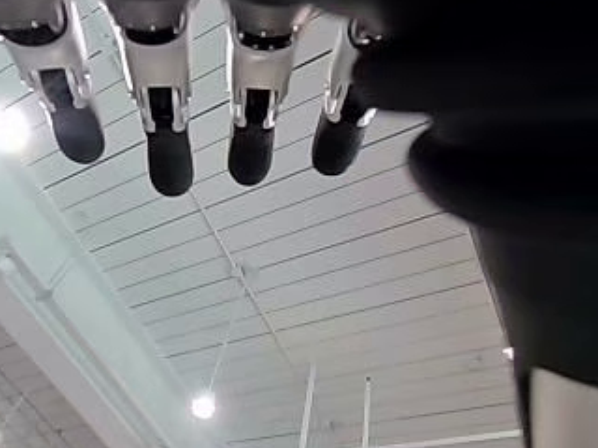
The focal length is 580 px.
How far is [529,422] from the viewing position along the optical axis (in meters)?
0.096

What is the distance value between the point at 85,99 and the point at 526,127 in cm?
13.0

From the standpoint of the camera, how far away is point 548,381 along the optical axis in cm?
8.6

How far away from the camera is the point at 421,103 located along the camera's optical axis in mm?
72

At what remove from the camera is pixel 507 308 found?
8.5 centimetres

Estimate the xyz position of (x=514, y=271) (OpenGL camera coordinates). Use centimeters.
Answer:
(2.8, -0.6, -7.8)

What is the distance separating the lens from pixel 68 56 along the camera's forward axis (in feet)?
0.434

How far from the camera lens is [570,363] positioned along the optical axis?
8.0 centimetres

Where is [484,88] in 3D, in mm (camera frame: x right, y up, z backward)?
(20, 14, -66)

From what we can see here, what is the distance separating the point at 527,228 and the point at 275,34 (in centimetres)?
8.5

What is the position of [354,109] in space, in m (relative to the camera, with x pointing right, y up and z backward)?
(0.016, 0.034, -0.181)

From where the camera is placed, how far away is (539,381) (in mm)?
88

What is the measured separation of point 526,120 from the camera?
0.067m

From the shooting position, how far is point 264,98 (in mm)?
173
